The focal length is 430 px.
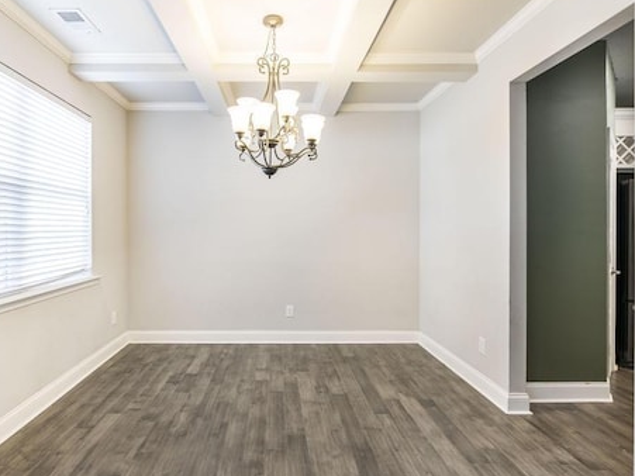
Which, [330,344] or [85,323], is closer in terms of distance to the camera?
[85,323]

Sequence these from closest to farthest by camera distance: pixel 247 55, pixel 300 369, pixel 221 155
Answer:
1. pixel 247 55
2. pixel 300 369
3. pixel 221 155

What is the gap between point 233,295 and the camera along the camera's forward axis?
4.91m

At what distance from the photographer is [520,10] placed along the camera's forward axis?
2877 millimetres

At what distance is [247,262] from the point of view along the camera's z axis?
16.1ft

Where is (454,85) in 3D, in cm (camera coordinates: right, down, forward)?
(126, -143, 412)

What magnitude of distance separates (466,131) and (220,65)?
2.19 m

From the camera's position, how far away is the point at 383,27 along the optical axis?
2.97m

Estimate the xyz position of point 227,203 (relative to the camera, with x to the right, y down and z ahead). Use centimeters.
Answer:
(-105, -40, 487)

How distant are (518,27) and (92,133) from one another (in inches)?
141

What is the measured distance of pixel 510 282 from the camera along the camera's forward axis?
321cm

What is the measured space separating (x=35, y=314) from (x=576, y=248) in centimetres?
402

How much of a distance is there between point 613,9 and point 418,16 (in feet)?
3.43

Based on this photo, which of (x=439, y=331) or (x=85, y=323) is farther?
(x=439, y=331)

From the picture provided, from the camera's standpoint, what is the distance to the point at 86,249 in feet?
12.5

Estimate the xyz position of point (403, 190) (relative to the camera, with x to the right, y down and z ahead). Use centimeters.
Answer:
(97, -55, 508)

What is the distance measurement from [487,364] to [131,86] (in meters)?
4.04

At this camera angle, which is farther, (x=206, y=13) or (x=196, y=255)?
(x=196, y=255)

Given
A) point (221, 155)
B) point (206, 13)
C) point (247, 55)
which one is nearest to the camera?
point (206, 13)

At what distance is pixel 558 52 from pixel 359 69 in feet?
4.65

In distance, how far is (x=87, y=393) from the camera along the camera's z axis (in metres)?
3.31

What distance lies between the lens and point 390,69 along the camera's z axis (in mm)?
3541

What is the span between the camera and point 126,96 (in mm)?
4401
